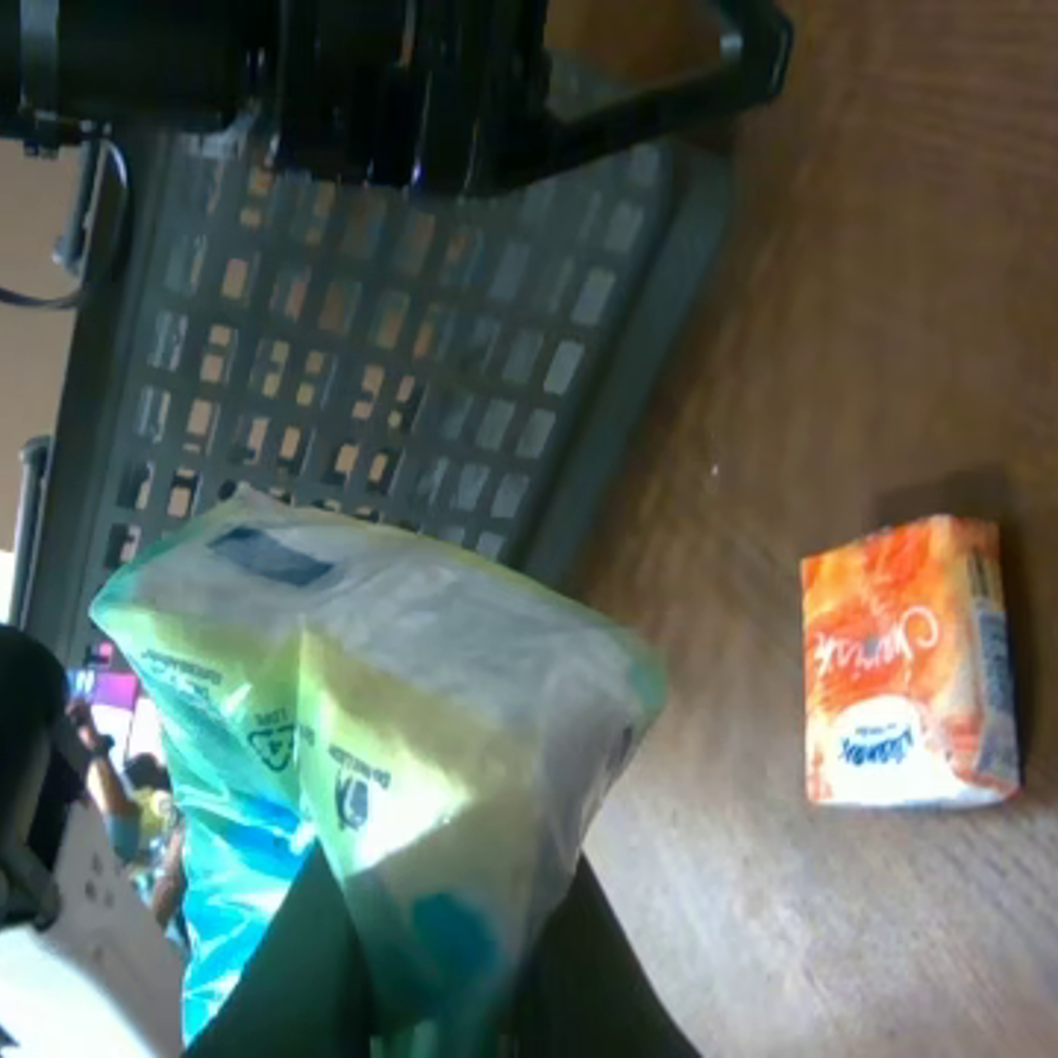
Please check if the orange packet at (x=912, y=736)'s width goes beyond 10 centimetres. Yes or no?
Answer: No.
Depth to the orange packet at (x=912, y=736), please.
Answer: 24.4 centimetres.
